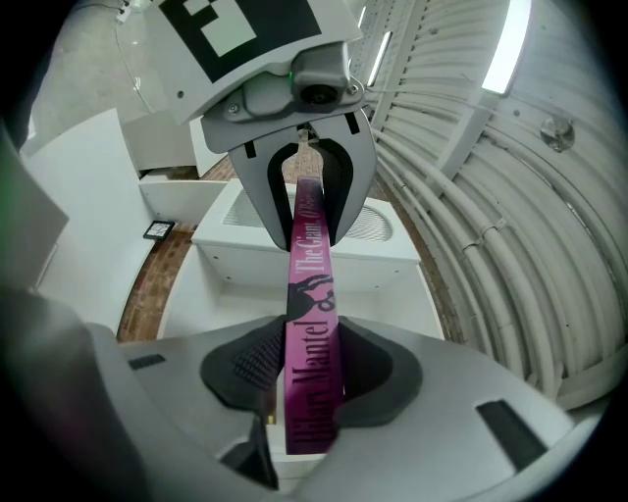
The distance between the lens and the spot at pixel (189, 249) is 30.5 cm.
The camera is separated from the spot at pixel (390, 297) by 51.1 cm.
When the spot at pixel (329, 131) and the spot at pixel (444, 195) are compared by camera distance, the farther is the spot at pixel (444, 195).
The Euclidean distance from the spot at pixel (203, 237) to the spot at pixel (329, 131) measures 36.4 cm.
When the spot at pixel (424, 187) and the spot at pixel (189, 291) are compared by camera distance, the farther is the spot at pixel (424, 187).
